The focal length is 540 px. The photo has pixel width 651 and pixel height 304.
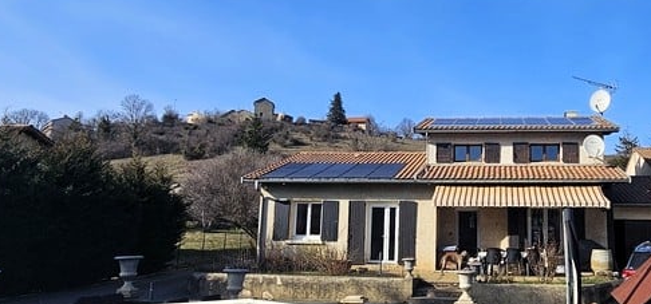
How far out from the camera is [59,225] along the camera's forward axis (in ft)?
74.2

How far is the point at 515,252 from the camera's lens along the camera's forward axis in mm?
21744

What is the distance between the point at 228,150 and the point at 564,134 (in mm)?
47397

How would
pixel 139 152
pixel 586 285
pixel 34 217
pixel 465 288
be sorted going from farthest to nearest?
pixel 139 152
pixel 34 217
pixel 586 285
pixel 465 288

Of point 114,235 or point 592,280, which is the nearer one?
point 592,280

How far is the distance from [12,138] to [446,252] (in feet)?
55.4

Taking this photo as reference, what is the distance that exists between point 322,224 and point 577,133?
12.3 meters

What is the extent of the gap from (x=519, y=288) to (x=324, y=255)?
338 inches

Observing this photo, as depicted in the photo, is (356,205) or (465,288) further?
(356,205)

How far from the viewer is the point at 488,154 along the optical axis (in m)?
24.4

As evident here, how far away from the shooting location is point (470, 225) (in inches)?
932

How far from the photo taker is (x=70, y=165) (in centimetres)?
2341

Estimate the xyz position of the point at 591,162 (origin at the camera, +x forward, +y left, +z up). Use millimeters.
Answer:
(22731, -12211, -504)

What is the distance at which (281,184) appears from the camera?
25.0m

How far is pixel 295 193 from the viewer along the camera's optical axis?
24.9 m

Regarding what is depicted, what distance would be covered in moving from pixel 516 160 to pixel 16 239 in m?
19.6

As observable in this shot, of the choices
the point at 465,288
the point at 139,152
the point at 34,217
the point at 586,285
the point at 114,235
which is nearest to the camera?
the point at 465,288

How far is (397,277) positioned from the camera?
1979cm

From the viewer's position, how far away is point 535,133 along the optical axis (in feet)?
77.5

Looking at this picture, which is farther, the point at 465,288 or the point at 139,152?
the point at 139,152

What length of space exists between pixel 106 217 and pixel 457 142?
51.0ft

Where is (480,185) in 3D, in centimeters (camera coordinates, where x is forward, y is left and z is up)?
(2269, -687, -148)

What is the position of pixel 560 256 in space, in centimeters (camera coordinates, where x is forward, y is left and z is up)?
(1988, -934, -416)
